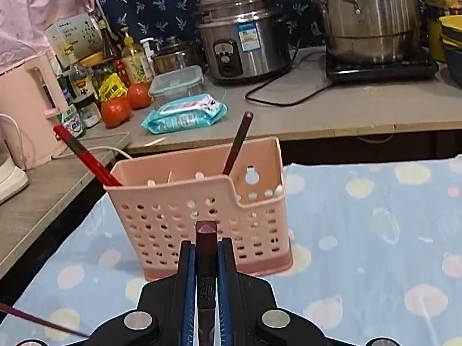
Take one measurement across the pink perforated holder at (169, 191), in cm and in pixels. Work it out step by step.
Actual span ≈ 17.8 cm
Edge pixels: (124, 227), (285, 203)
Span in pixels = √((285 - 124)² + (227 - 203)²) = 163 px
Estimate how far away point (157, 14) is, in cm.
123.7
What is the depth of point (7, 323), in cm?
39.7
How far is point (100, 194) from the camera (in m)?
0.71
